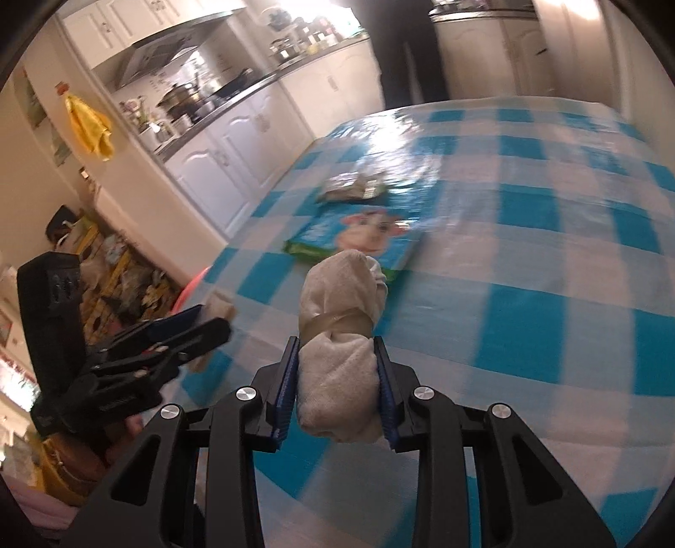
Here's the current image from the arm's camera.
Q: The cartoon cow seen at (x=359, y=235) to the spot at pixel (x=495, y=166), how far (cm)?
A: 16.2
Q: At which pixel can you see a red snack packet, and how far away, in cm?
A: Red snack packet not found.
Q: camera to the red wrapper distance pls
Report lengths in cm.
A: No red wrapper in this image.
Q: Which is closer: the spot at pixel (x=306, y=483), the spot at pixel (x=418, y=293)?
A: spot at pixel (x=306, y=483)
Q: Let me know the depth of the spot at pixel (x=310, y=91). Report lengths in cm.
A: 159.9
